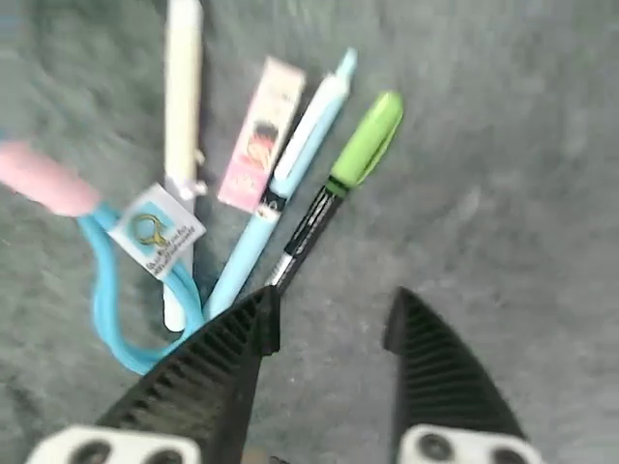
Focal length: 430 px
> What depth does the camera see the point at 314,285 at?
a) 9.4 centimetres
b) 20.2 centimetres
b)
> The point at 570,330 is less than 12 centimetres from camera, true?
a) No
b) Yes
a)
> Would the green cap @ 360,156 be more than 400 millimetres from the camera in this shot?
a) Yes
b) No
b)
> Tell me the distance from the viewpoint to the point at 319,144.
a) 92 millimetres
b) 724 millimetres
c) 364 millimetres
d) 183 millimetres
d)
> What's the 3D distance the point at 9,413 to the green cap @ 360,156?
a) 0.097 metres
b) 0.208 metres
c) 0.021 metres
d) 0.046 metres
b)
